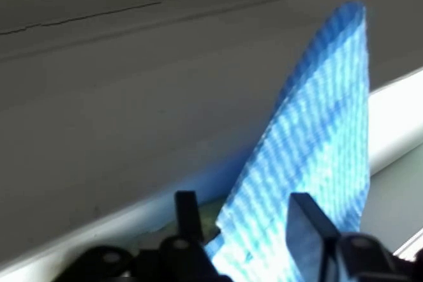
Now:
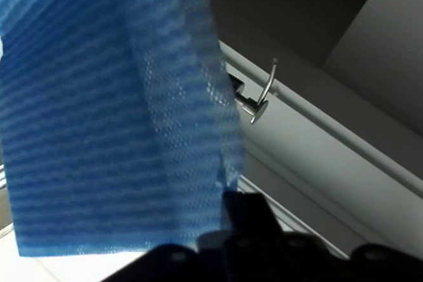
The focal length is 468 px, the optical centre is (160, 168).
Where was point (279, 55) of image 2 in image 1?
out of view
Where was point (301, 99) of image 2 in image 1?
out of view
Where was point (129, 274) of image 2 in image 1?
on the gripper
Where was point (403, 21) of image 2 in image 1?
out of view
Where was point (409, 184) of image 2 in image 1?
out of view
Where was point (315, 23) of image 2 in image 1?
out of view
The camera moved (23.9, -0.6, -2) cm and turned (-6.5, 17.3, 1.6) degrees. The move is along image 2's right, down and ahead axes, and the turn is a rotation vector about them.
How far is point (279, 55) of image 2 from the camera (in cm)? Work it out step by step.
Same point in image 1: out of view, so can't triangulate
Depth: about 57.0 cm
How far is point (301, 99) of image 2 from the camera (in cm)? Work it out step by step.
Same point in image 1: out of view, so can't triangulate
Depth: about 51.0 cm
